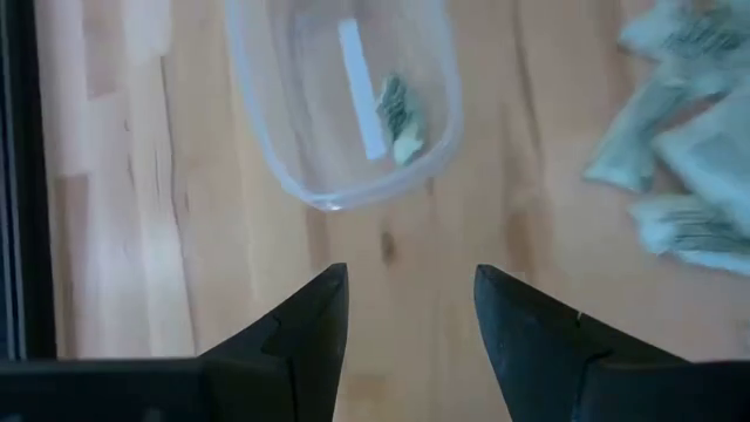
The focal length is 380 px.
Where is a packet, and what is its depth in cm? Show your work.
Position in the image: (686, 229)
Endpoints: (685, 261), (700, 199)
Apparent span = sqrt((700 - 685)^2 + (261 - 199)^2) = 64 px
Physical span: about 2.7 cm
Depth = focal length * physical span / apparent span = 380 * 2.7 / 64 = 16.0 cm
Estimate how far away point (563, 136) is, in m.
0.181
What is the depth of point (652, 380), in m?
0.046
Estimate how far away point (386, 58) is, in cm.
21.1
